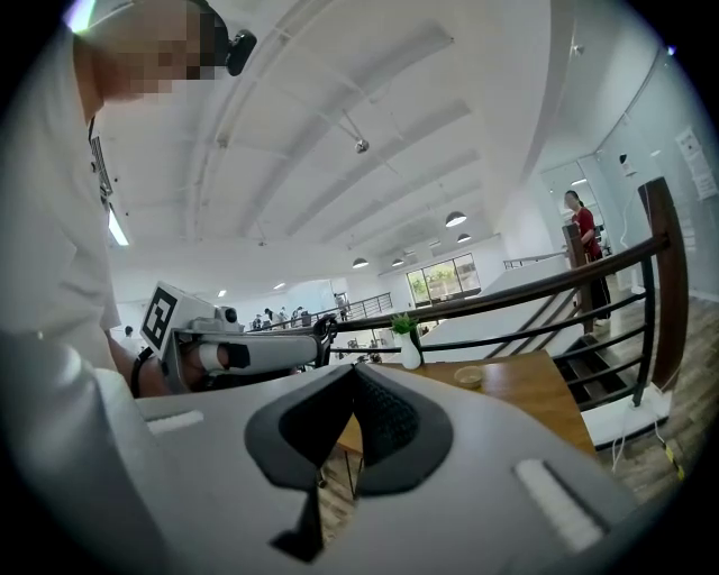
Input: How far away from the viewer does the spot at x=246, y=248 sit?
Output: The camera is 15.4 ft from the spot at x=246, y=248.
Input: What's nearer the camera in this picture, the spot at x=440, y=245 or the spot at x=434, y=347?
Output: The spot at x=434, y=347 is the nearer one.
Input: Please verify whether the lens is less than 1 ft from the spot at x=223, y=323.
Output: Yes.
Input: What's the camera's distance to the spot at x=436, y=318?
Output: Around 2.9 ft.
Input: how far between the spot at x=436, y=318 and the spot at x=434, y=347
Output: I'd say 0.6 ft.
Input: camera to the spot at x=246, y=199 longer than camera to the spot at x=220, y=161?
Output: Yes.
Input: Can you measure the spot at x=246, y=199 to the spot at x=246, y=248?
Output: 6.6 ft
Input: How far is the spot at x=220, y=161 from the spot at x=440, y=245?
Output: Approximately 24.2 ft.
